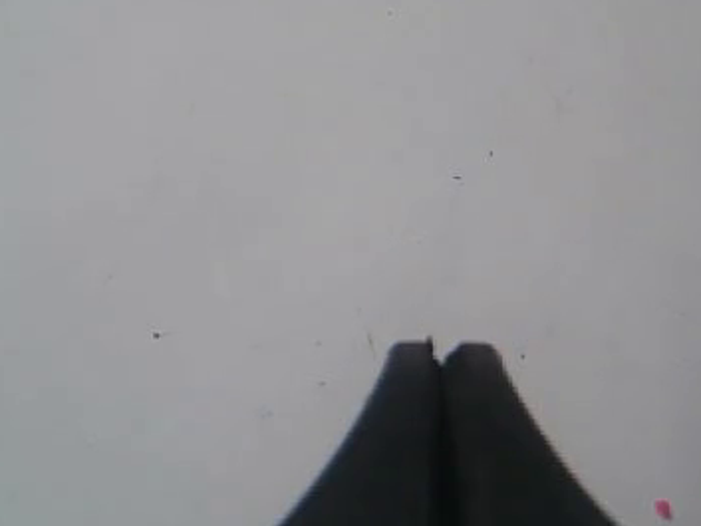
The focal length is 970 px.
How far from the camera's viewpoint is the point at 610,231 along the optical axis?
30.9 cm

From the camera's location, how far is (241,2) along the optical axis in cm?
42.0

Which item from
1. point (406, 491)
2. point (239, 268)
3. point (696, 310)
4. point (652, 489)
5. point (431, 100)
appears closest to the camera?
point (406, 491)

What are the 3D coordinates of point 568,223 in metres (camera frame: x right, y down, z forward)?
(0.071, -0.013, 0.314)

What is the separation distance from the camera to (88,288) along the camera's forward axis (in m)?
0.330

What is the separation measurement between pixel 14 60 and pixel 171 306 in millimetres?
163

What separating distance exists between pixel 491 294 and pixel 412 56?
4.79 inches

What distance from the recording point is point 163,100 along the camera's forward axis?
1.266ft

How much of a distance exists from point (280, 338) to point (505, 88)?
0.427 feet

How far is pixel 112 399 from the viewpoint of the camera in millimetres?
301

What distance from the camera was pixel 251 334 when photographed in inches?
12.10

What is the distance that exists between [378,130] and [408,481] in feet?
0.907

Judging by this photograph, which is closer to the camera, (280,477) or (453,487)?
(453,487)

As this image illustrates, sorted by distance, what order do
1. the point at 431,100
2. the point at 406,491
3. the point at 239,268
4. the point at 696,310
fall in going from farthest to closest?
1. the point at 431,100
2. the point at 239,268
3. the point at 696,310
4. the point at 406,491

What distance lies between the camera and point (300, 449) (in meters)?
0.279

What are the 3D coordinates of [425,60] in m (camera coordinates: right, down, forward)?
(0.029, -0.079, 0.376)

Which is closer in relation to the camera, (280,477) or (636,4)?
(280,477)

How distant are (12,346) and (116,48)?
0.146 metres

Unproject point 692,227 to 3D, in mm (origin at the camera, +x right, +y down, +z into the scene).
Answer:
(109, -11, 305)

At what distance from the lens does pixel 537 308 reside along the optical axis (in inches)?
11.62

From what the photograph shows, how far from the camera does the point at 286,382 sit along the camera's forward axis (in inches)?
11.58

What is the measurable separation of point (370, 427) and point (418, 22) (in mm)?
318

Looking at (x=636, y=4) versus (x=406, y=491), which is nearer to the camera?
(x=406, y=491)
